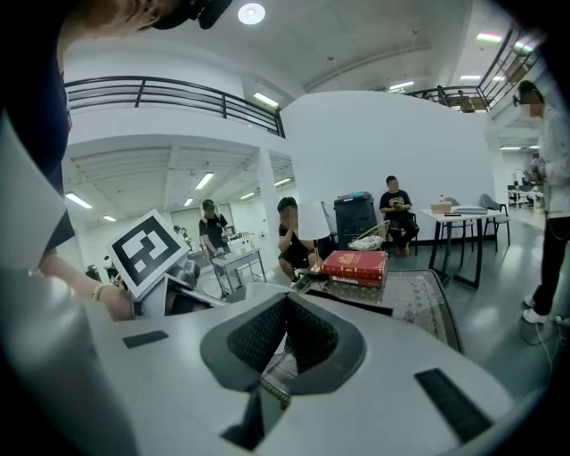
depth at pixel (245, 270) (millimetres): 2483
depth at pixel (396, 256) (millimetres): 1738
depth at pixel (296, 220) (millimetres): 1255
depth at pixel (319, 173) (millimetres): 2721
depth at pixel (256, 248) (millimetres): 2255
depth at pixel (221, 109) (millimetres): 1956
